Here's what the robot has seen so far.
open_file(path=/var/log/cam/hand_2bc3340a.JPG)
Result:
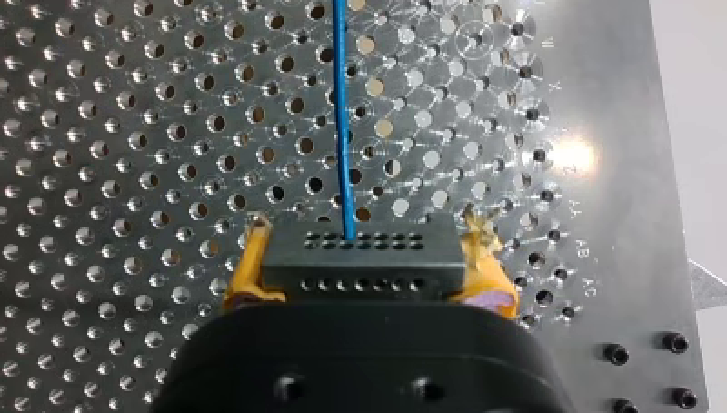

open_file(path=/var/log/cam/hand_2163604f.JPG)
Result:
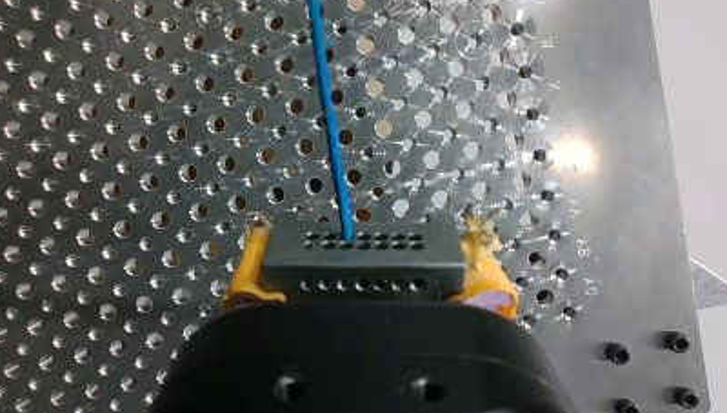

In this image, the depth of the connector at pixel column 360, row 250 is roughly 0.113 meters.
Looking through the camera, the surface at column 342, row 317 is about 0.084 meters away.
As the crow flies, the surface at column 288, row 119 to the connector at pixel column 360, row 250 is 0.167 meters.
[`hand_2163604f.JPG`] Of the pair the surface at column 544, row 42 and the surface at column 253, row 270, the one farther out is the surface at column 544, row 42.
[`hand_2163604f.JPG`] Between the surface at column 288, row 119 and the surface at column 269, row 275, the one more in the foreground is the surface at column 269, row 275.
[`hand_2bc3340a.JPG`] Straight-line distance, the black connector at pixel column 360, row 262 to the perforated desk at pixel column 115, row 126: 0.211 meters.
